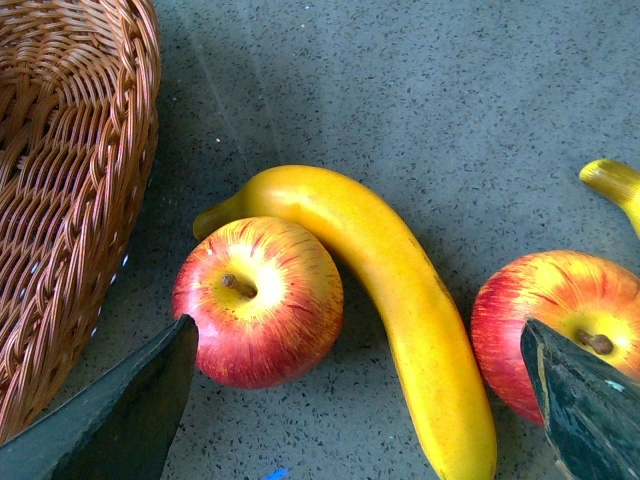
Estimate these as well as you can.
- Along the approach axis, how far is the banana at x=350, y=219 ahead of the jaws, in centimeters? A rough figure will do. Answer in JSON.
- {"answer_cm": 9}
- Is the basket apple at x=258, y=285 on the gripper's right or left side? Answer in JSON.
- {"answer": "left"}
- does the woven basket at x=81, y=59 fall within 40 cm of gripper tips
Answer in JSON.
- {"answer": true}
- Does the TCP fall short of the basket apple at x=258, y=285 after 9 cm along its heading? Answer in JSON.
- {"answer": false}
